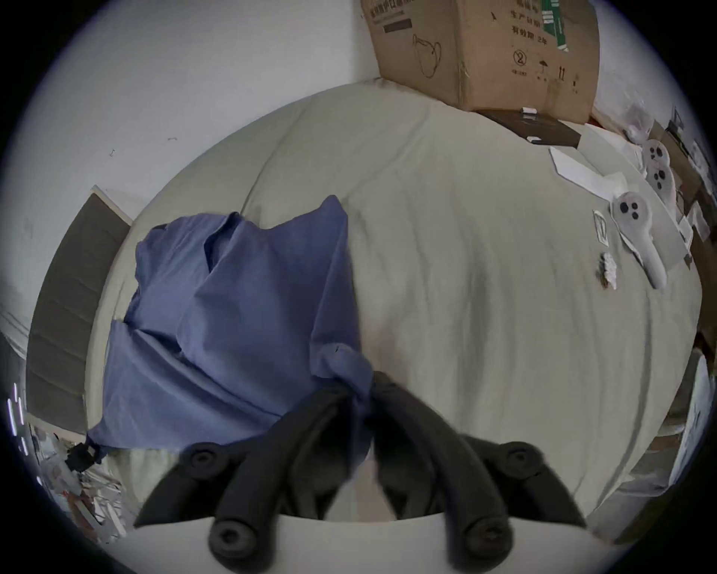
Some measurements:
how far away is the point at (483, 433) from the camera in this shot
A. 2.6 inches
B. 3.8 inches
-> B. 3.8 inches
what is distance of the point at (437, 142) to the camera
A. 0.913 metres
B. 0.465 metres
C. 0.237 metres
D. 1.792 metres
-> C. 0.237 metres
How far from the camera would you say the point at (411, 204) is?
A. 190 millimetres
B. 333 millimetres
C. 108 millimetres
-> A. 190 millimetres
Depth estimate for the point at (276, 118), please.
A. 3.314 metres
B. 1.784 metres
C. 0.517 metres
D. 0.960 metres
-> C. 0.517 metres
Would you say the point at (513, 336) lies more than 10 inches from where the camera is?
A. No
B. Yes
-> A. No
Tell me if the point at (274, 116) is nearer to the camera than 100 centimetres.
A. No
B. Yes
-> B. Yes
